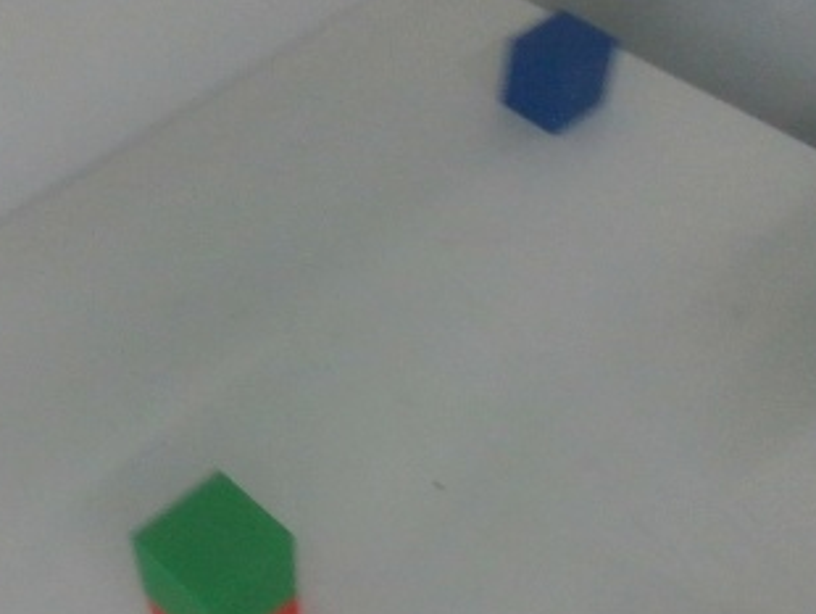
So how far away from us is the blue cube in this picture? I'd estimate 0.762 m.
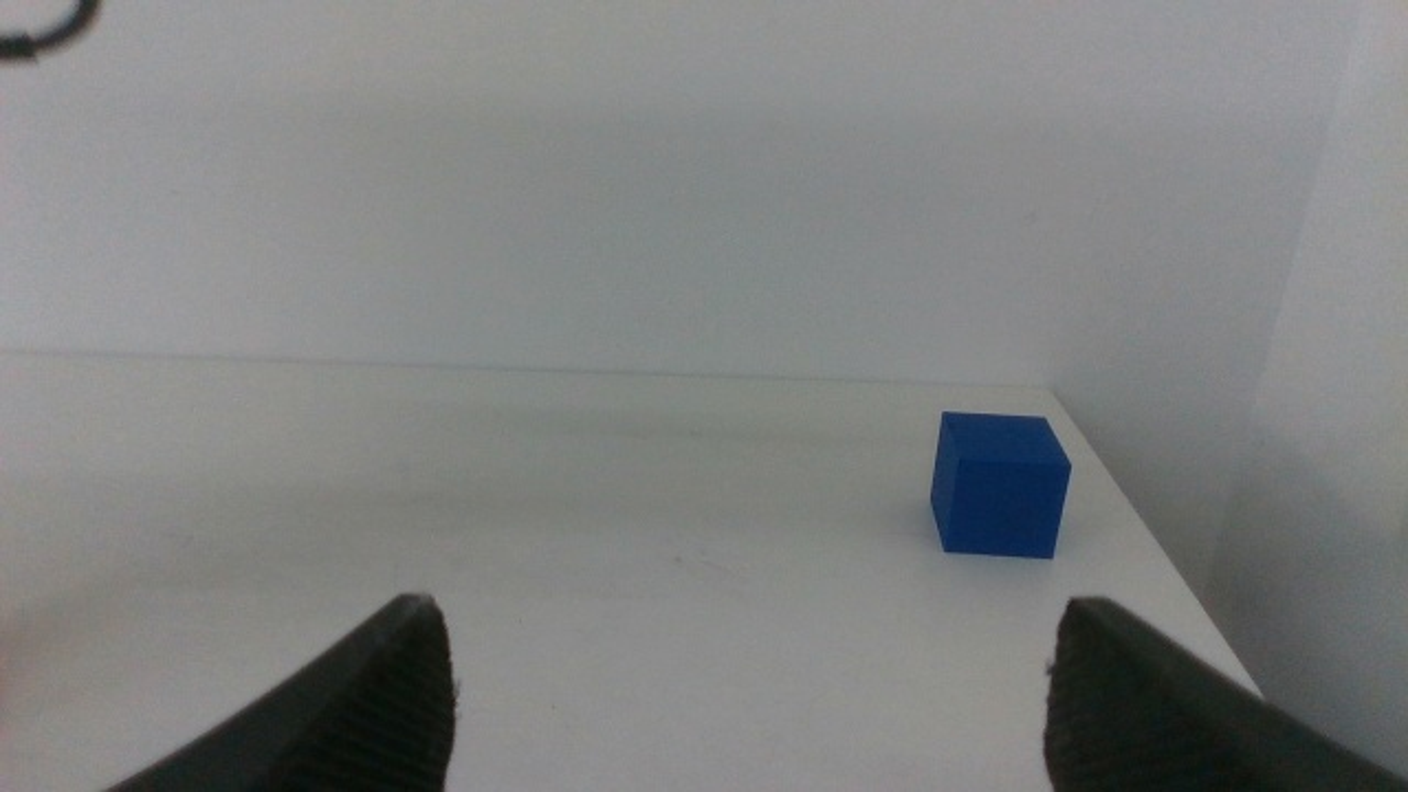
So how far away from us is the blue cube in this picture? I'd estimate 0.468 m.
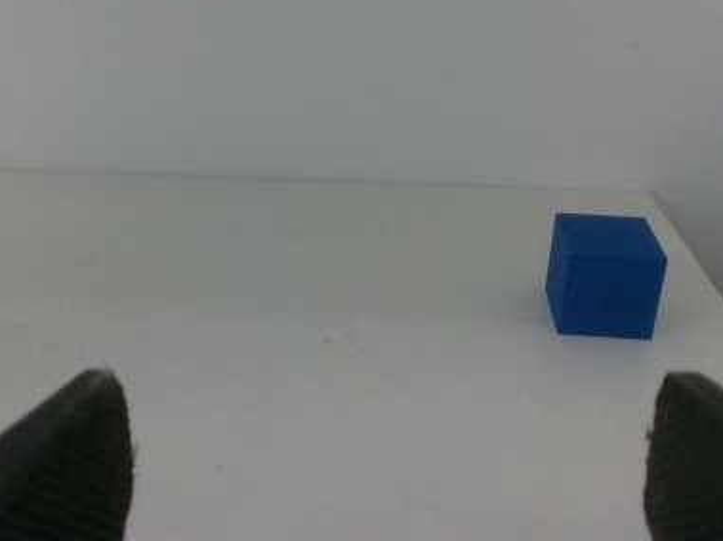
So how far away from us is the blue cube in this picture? I'd estimate 0.467 m.
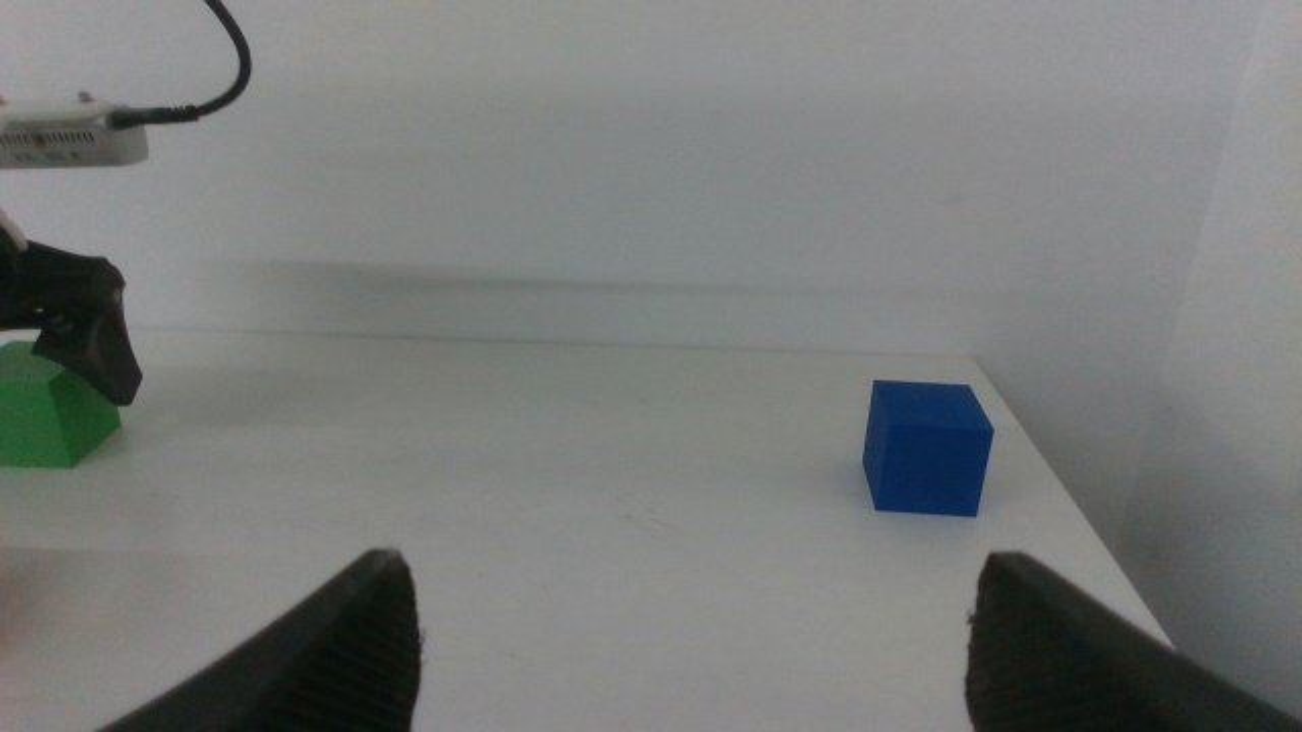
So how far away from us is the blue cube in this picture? I'd estimate 0.465 m.
